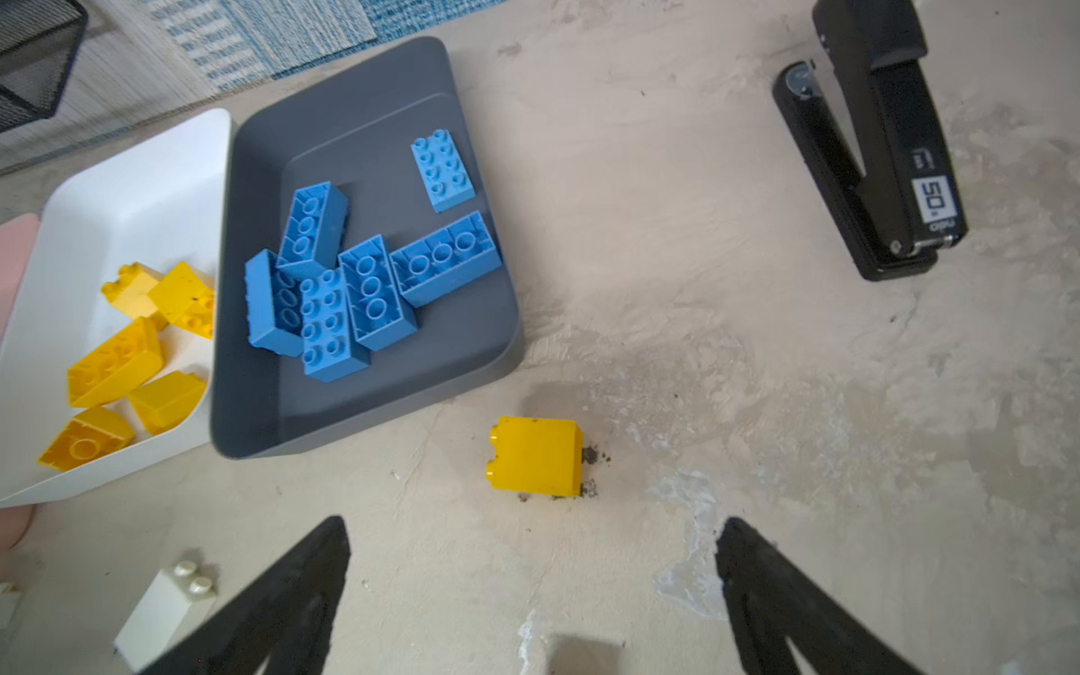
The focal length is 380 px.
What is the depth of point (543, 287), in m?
0.242
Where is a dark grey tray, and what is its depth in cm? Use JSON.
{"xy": [339, 132], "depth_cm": 33.5}
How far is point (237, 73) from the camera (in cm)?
42.1
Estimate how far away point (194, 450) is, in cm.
25.7
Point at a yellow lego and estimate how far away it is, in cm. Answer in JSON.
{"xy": [534, 465], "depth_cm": 17.5}
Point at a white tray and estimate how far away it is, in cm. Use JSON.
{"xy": [140, 207], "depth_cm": 36.6}
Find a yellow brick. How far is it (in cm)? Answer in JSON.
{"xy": [95, 434], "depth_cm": 25.6}
